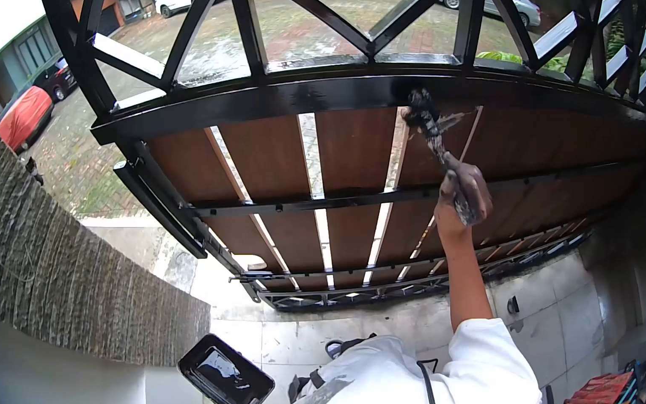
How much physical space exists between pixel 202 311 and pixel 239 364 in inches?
47.05

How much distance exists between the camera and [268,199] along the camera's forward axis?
1.910 feet

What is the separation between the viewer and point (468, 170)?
10.31 inches

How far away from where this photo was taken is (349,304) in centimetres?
149.0

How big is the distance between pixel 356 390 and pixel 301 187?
402 mm

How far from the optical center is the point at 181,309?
1178 mm

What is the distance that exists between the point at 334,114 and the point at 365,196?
241 mm

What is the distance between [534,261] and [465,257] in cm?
181.9

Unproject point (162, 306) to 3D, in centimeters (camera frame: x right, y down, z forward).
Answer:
(-77.5, 53.1, 102.5)

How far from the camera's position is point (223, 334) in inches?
56.24

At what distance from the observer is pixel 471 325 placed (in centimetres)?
32.6

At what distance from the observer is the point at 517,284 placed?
1383mm

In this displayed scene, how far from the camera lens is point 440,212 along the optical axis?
30.8 centimetres

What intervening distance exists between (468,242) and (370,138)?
0.800ft

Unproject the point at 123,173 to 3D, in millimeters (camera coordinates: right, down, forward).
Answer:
(-382, -46, 388)

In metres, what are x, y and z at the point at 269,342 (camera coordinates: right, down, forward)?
(-0.311, 0.851, 1.375)

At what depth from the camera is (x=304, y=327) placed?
1.43 meters
